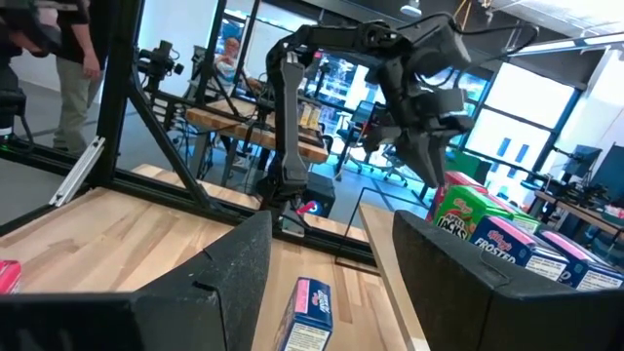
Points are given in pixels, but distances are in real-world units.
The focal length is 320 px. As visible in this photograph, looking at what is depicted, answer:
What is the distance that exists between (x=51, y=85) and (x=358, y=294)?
4.299m

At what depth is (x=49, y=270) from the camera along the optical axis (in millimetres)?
420

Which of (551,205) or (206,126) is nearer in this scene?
(206,126)

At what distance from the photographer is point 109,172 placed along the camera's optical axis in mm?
652

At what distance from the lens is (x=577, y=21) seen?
3727mm

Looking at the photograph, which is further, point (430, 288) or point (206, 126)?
point (206, 126)

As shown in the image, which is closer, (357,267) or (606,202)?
(357,267)

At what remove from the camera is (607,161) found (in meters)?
3.641

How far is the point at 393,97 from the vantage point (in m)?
0.477

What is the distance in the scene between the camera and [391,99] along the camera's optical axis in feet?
1.576

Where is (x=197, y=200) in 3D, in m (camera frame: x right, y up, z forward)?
(-0.240, -0.060, 0.674)

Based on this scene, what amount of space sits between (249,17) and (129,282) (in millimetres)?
3171

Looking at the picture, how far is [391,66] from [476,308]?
467 mm

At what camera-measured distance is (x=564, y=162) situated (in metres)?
4.116

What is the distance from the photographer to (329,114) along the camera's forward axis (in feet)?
12.329

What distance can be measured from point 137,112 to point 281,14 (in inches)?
138.55

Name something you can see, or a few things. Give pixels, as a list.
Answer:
- person (72, 58)

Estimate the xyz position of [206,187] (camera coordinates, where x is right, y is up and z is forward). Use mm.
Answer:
(-263, -39, 802)
